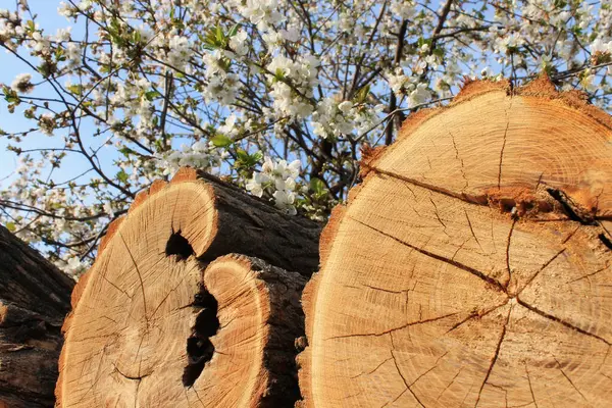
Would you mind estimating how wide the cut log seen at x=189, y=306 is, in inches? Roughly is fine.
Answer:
roughly 11in
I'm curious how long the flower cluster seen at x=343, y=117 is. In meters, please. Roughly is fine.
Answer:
roughly 0.09m
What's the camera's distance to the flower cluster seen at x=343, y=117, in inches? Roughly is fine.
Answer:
roughly 45in
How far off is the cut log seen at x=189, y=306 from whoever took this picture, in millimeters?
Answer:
roughly 795mm
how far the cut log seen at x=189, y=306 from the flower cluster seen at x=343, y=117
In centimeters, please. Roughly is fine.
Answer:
roughly 43cm
